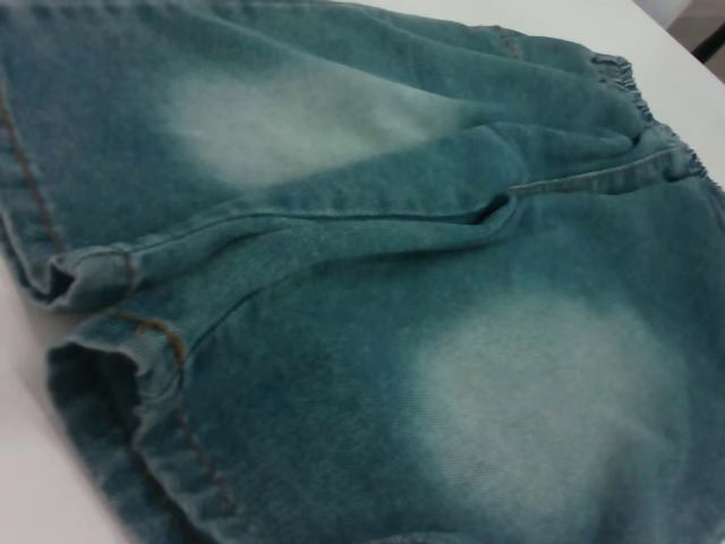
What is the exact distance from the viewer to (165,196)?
0.901ft

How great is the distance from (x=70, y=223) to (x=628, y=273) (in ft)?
0.968

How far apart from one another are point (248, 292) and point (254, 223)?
0.025 m

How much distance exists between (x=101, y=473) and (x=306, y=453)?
0.208 feet

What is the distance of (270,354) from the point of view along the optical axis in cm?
24.3

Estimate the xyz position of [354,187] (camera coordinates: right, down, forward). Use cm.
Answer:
(0.0, -3.7, 29.1)

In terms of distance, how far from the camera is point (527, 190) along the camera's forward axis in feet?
1.279

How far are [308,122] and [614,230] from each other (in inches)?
7.50

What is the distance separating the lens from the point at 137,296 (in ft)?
0.705

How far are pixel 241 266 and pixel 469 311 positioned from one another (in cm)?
12.2

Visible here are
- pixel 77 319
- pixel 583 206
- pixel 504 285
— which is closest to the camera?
pixel 77 319

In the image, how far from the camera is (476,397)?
0.920ft

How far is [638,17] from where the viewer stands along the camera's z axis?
0.788 m

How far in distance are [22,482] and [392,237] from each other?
0.157 meters

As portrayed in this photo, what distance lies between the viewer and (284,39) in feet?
1.283

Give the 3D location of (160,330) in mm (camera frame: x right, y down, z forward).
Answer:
(-58, 16, 206)

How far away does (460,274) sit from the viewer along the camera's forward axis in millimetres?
324

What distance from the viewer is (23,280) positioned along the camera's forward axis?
0.734ft

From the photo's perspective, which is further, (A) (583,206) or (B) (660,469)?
(A) (583,206)

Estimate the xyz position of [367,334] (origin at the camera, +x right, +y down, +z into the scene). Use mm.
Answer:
(5, 23, 273)

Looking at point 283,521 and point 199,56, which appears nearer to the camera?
point 283,521

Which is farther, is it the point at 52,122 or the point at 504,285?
the point at 504,285

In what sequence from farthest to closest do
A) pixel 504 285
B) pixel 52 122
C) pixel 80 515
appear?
pixel 504 285 > pixel 52 122 > pixel 80 515
